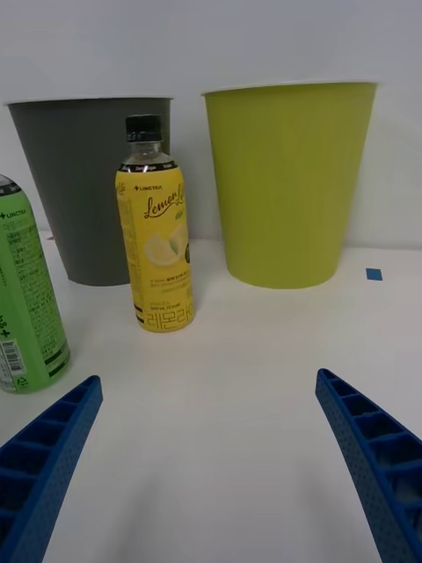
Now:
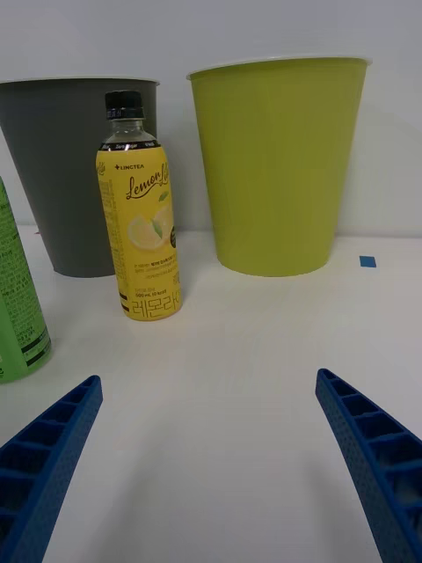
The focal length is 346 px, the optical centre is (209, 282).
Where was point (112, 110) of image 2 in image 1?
[133, 133]
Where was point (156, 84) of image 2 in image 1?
[171, 99]
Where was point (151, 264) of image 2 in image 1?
[167, 279]
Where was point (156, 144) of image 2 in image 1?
[173, 165]
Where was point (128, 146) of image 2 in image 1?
[147, 168]
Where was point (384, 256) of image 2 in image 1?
[390, 268]
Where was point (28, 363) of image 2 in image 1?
[50, 374]
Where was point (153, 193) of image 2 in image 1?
[170, 213]
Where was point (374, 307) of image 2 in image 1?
[381, 322]
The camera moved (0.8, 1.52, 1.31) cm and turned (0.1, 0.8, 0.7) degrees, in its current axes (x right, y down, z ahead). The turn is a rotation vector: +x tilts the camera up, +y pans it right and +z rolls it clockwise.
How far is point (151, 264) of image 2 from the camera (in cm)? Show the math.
Match in image 1: (167, 279)
Lens distortion: small
Without the rotation = (167, 279) rotated by (-0.1, -0.8, -0.7) degrees = (162, 280)
Parallax in y = 280 - 264 = 16 px
Pixels from centre = 280 - 282 = -2 px
Depth = (focal length × move down - pixels from centre × move ahead) / parallax = (346 × 1.52 - (-2) × 1.31) / 16 = (525.92 - (-2.62)) / 16 = 528.54 / 16 = 33.0 cm
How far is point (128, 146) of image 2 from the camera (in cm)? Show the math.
Match in image 1: (147, 168)
Lens distortion: small
Without the rotation = (147, 168) rotated by (-0.1, -0.8, -0.7) degrees = (141, 169)
Parallax in y = 169 - 146 = 23 px
Pixels from centre = 169 - 282 = -113 px
Depth = (focal length × move down - pixels from centre × move ahead) / parallax = (346 × 1.52 - (-113) × 1.31) / 23 = (525.92 - (-148.03)) / 23 = 673.95 / 23 = 29.3 cm
